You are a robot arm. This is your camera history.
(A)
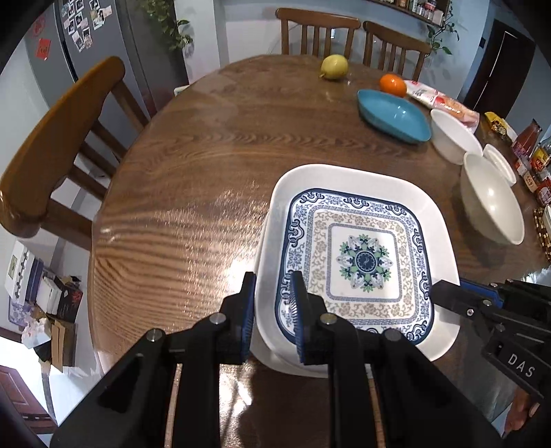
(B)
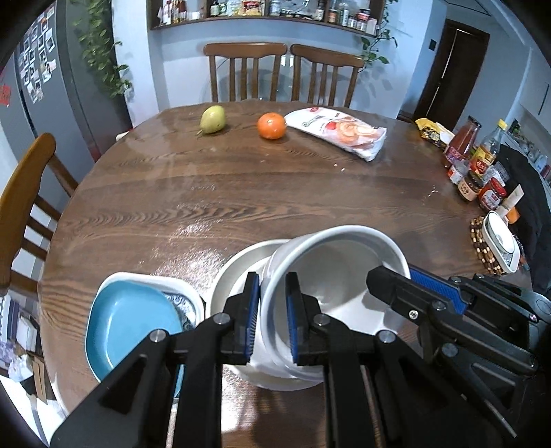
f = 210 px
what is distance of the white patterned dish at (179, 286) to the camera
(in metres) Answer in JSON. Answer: {"result_m": 0.204}
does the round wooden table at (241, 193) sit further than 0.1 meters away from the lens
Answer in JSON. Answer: {"result": true}
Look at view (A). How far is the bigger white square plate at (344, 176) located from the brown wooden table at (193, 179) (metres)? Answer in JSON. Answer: {"result_m": 0.156}
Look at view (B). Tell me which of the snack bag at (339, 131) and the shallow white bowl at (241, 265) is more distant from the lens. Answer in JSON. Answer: {"result": "snack bag"}
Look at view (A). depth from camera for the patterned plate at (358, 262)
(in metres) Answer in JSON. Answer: {"result_m": 0.138}
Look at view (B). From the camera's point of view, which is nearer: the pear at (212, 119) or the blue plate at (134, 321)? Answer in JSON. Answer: {"result": "blue plate"}
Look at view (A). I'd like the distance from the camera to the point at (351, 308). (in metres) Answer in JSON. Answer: {"result_m": 0.122}
